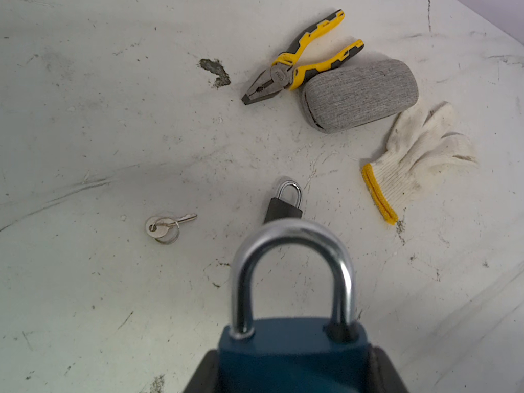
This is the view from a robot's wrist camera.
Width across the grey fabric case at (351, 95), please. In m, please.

Approximately 0.059 metres.

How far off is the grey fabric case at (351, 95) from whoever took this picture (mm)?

Approximately 351 millimetres.

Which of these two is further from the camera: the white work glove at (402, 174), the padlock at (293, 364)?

The white work glove.

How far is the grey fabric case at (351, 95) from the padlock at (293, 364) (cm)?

Approximately 30.1 centimetres.

